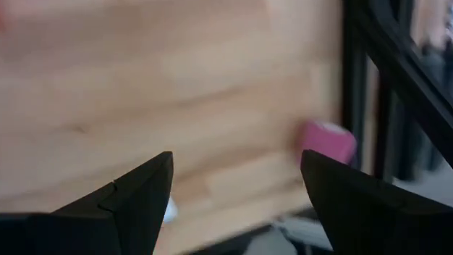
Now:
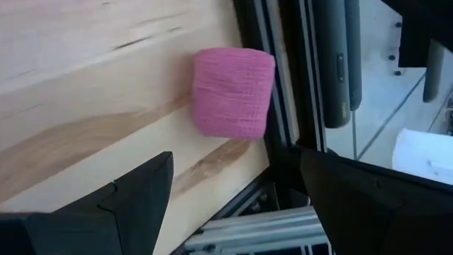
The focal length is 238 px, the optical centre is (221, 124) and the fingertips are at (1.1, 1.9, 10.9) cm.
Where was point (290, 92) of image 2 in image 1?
[370, 149]
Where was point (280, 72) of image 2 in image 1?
[364, 136]
